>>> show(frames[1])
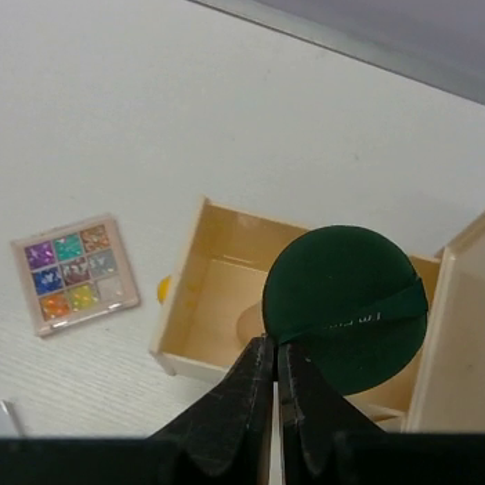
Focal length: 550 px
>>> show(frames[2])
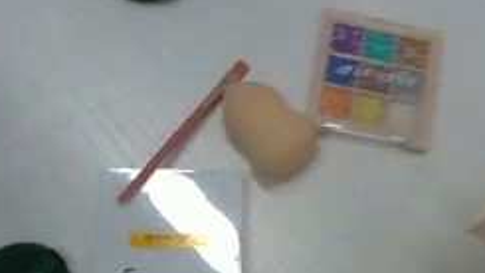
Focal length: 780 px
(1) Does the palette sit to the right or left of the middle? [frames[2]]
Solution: Right
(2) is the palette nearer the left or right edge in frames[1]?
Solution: Left
